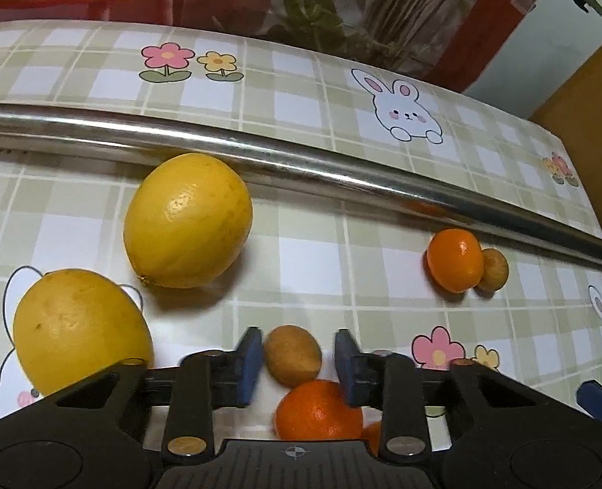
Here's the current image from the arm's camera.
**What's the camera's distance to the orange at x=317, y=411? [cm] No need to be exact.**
14 cm.

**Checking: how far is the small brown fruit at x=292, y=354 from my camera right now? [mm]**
159 mm.

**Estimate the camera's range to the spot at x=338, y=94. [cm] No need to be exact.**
29 cm.

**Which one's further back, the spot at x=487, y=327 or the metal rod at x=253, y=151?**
The spot at x=487, y=327.

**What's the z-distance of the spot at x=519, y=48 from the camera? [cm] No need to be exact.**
73 cm.

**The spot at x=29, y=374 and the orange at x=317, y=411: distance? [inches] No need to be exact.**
5 in.

